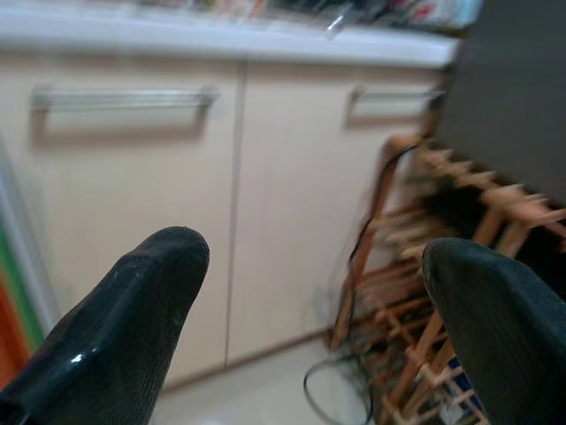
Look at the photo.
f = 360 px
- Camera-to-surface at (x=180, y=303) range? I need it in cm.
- approx. 8.7 cm
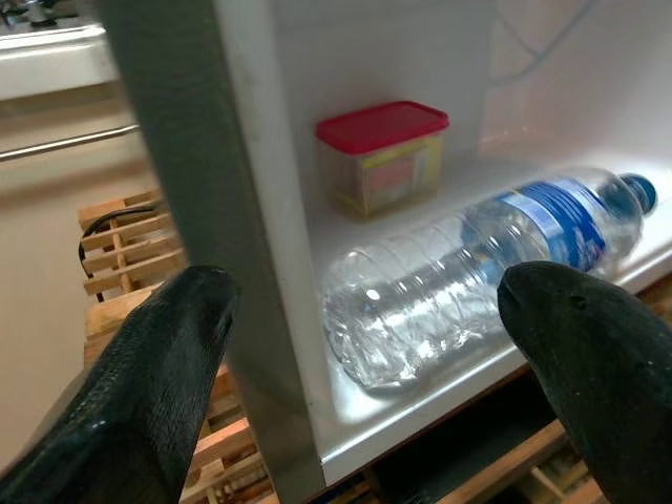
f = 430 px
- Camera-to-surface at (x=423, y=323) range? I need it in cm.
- approx. 22.5 cm
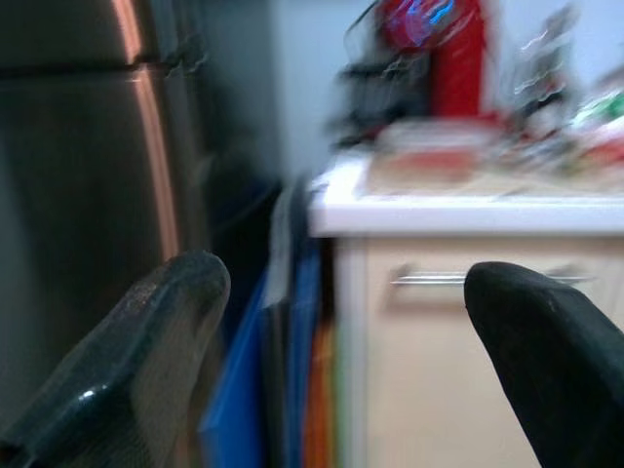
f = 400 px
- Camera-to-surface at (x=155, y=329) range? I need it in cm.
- approx. 6.6 cm
